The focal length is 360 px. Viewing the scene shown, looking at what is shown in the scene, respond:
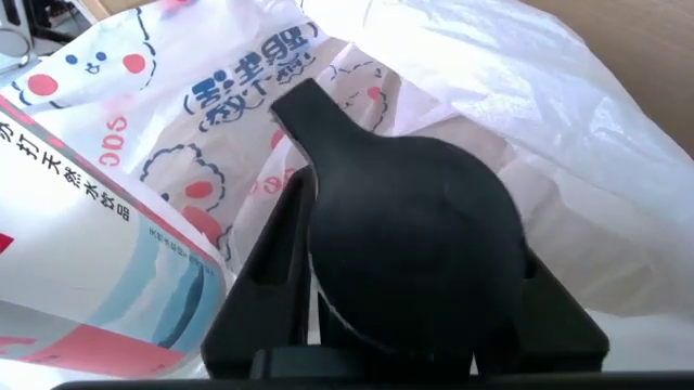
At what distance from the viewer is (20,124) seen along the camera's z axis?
3.43 inches

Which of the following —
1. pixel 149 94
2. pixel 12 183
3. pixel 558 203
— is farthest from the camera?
pixel 149 94

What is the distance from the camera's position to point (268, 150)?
0.248 metres

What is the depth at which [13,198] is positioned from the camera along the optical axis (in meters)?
0.076

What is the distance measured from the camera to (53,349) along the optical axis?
3.97 inches

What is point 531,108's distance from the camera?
12.4cm

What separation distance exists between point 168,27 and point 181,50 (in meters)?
0.014

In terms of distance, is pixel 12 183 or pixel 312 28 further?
pixel 312 28

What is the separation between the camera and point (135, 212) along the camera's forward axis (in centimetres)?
11.6

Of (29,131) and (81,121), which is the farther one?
(81,121)

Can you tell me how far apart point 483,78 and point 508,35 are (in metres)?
0.018

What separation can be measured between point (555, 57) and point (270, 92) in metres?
0.194

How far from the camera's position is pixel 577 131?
11.4cm

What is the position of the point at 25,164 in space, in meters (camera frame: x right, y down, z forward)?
(-0.074, -0.007, 0.081)

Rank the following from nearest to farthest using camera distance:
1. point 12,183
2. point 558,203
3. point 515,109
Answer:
point 12,183, point 515,109, point 558,203

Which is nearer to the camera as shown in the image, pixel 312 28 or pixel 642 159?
pixel 642 159

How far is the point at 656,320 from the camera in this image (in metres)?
0.151

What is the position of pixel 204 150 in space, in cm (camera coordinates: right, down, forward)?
(-10.1, -3.1, 25.1)

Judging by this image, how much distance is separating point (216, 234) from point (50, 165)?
136mm

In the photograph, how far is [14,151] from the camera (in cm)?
7.9

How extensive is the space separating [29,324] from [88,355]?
2.8 cm

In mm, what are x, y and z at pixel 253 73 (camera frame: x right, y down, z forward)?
(-69, -89, 261)

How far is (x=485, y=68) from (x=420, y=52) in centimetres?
3.0
